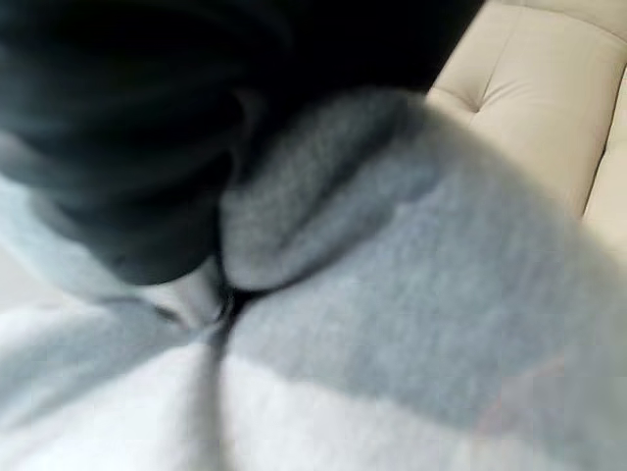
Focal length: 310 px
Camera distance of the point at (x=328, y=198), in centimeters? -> 6.8 cm
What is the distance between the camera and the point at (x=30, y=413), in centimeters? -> 8.1 cm
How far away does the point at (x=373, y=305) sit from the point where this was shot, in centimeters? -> 6.7 cm
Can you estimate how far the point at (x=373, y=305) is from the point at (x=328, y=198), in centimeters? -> 2.5 cm
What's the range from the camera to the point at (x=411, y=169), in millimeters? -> 67 mm
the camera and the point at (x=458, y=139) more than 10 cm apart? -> nope
